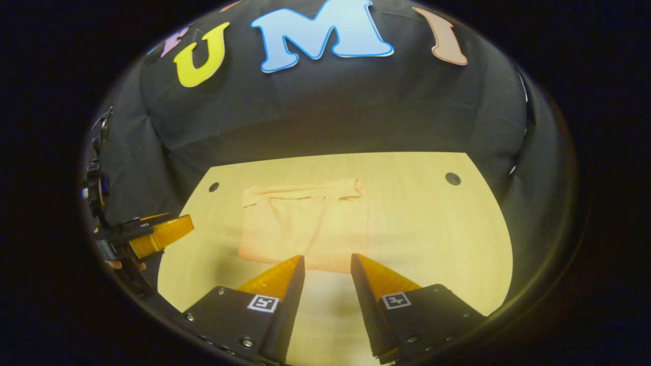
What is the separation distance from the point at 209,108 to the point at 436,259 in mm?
886

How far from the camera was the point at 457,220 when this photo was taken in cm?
33.0

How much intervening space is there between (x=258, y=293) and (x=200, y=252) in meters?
0.542

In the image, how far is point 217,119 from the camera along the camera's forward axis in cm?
46.1

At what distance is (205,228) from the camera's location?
18.19 inches

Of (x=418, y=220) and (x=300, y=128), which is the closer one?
(x=418, y=220)

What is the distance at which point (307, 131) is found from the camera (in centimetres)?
48.7

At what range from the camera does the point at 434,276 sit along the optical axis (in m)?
0.258

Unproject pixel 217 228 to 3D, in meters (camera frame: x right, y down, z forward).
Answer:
(-0.372, 0.161, 0.454)

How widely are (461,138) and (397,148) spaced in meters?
0.256

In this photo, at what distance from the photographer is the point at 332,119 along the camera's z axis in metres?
0.445

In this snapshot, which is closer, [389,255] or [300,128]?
[389,255]

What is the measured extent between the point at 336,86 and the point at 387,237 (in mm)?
459

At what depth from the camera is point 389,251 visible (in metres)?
0.330

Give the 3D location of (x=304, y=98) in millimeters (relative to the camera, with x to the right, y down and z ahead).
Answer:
(-61, -286, 398)

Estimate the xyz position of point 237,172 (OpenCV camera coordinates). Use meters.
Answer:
(-0.378, -0.071, 0.622)

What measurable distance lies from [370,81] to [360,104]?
8.5 cm

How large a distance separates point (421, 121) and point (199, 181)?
100.6 centimetres

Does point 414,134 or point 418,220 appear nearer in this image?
point 418,220

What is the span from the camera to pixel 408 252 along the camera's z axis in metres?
0.317

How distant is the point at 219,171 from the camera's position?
665mm
